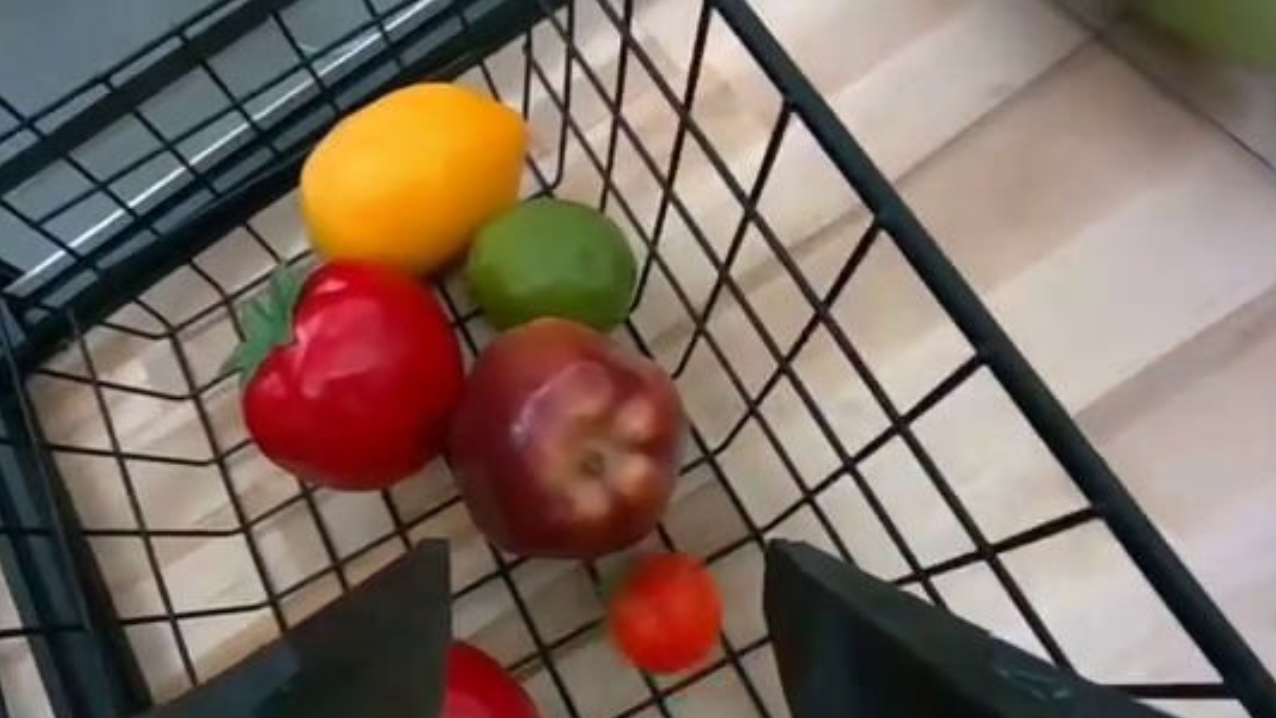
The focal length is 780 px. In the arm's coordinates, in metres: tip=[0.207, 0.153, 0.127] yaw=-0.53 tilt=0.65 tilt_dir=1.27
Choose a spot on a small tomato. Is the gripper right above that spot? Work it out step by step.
Small tomato: at (666, 613)
Going straight down, the gripper lands at: (650, 616)
Error right in the image ≈ 0.004 m
Error up in the image ≈ 0.000 m
Image right, in the arm's axes = (cos(yaw), sin(yaw)) = (cos(-0.53), sin(-0.53)) = (0.863, -0.506)
Image up, in the arm's axes = (-sin(yaw), cos(yaw)) = (0.506, 0.863)
Move = error right · image right + error up · image up = 0.004 · (0.863, -0.506) + 0.000 · (0.506, 0.863) = (0.003, -0.002) m
Goal = tip + move = (0.207, 0.153) + (0.003, -0.002) = (0.210, 0.151) m
Length of the move = √(0.003² + (-0.002)²) = 0.004 m
Lined up (within 0.02 m)? 0.004 < 0.02, so yes
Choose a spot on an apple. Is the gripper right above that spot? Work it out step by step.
Apple: at (566, 439)
Going straight down, the gripper lands at: (650, 616)
Error right in the image ≈ -0.016 m
Error up in the image ≈ 0.038 m
Image right, in the arm's axes = (cos(yaw), sin(yaw)) = (cos(-0.53), sin(-0.53)) = (0.863, -0.506)
Image up, in the arm's axes = (-sin(yaw), cos(yaw)) = (0.506, 0.863)
Move = error right · image right + error up · image up = -0.016 · (0.863, -0.506) + 0.038 · (0.506, 0.863) = (0.005, 0.041) m
Goal = tip + move = (0.207, 0.153) + (0.005, 0.041) = (0.212, 0.194) m
Length of the move = √(0.005² + 0.041²) = 0.041 m
Lined up (within 0.02 m)? 0.041 ≥ 0.02, so no
